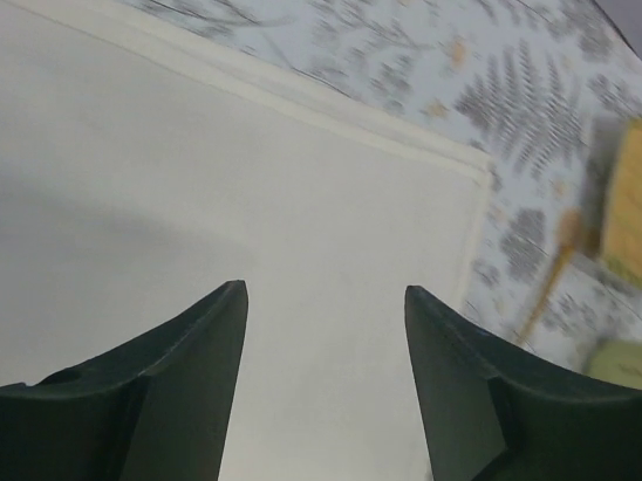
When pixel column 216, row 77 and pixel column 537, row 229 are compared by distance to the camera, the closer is pixel column 216, row 77.
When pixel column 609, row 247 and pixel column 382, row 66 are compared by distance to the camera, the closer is pixel column 382, row 66.
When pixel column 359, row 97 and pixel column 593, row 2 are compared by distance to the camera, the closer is pixel column 359, row 97.
